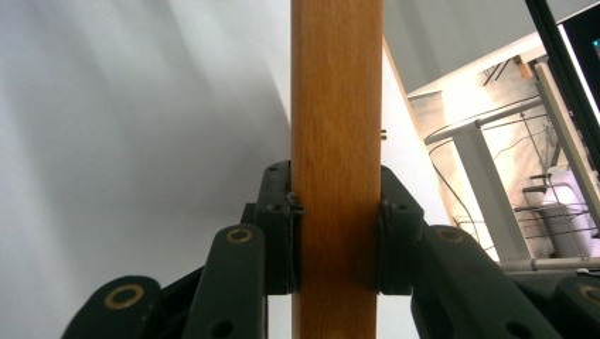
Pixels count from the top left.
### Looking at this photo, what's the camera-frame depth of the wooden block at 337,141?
8.4 centimetres

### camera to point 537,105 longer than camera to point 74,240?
Yes

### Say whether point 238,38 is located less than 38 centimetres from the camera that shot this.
Yes

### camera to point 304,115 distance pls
8.3 centimetres

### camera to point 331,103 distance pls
8.3 centimetres

